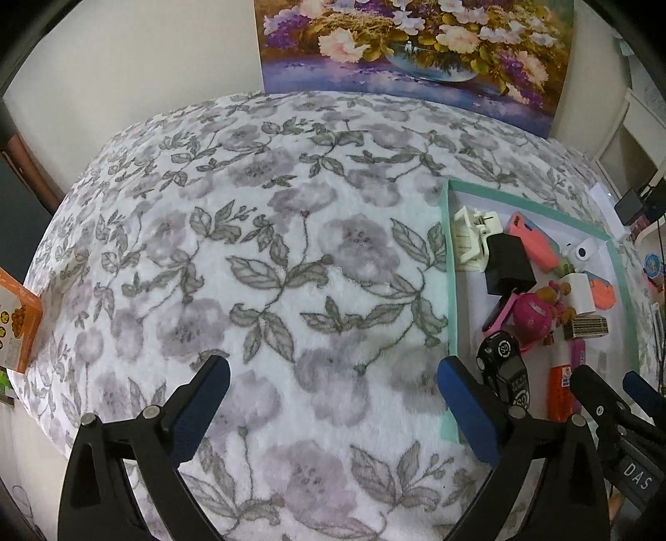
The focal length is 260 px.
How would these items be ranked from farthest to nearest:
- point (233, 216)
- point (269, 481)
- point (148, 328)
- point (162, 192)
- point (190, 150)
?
point (190, 150) > point (162, 192) > point (233, 216) > point (148, 328) > point (269, 481)

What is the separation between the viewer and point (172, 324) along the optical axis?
0.196 meters

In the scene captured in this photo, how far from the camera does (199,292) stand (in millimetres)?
208

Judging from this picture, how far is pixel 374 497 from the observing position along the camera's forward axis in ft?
0.441

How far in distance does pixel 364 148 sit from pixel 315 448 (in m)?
0.316

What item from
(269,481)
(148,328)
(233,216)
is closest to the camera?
(269,481)

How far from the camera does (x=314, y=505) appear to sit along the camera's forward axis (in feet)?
0.436

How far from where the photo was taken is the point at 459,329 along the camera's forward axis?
0.183 meters

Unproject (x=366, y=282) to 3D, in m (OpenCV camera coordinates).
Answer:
(0.028, -0.002, 0.207)

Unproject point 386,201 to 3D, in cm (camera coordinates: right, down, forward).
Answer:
(5.5, -8.5, 24.4)

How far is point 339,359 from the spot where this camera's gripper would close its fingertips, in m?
0.055

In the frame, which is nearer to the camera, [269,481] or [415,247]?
[269,481]

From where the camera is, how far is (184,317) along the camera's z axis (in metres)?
0.199

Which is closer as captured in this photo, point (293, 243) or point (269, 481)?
point (269, 481)

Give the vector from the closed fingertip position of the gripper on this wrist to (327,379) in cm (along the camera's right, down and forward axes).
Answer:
(-0.3, 3.3, 4.5)

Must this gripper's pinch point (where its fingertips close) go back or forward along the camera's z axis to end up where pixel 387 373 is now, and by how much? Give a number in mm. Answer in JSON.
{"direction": "forward", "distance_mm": 45}

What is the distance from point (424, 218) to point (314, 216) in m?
0.108

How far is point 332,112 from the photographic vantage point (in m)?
0.329

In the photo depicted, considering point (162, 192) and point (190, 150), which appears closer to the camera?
point (162, 192)

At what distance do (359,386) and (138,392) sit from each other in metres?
0.197

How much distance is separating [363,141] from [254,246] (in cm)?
19.0

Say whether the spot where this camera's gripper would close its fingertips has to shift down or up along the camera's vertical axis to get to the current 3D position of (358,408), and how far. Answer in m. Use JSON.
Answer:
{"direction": "down", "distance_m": 0.052}

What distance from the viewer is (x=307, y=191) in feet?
0.832

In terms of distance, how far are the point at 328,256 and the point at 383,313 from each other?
0.068 m

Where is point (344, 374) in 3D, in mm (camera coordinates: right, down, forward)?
(9, 64, 177)

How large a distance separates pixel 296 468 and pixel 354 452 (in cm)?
4.3

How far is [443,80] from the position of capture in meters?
0.311
